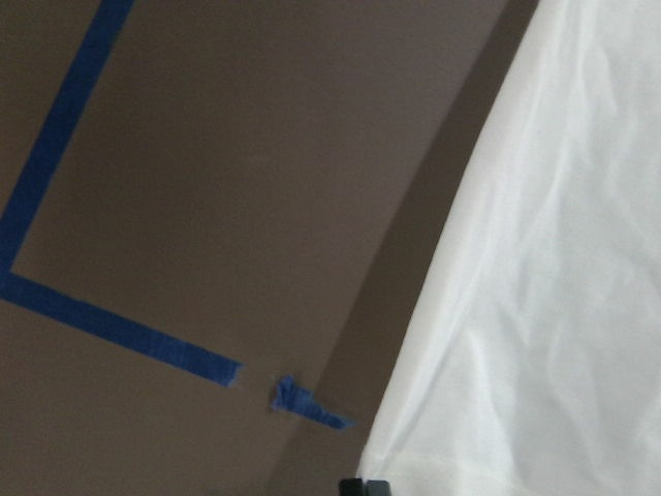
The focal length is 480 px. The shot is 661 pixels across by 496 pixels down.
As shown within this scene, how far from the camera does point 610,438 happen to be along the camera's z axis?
198 mm

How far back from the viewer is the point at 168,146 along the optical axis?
17.2 centimetres

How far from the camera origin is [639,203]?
19.7 centimetres

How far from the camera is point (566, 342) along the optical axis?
0.641ft

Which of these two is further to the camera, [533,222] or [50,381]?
[533,222]

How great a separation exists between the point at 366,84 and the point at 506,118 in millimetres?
57

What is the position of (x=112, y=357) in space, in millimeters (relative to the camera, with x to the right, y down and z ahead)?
(-79, 38, 172)

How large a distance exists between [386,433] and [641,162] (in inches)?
5.93

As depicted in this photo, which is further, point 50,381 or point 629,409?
point 629,409

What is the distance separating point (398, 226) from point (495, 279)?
0.149 feet

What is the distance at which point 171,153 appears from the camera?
0.17 m

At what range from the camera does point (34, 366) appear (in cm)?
17.0

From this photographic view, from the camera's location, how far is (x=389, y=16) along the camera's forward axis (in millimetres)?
179

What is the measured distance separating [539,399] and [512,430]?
0.055 ft

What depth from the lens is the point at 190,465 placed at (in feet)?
0.58

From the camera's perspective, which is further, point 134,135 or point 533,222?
point 533,222

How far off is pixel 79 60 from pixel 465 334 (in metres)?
0.17

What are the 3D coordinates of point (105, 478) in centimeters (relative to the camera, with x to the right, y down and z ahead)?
(-8.2, 8.3, 17.4)

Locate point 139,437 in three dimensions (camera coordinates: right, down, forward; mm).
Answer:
(-70, 68, 175)

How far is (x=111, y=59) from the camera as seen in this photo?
0.17 meters

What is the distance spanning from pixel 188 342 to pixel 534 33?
0.579 feet
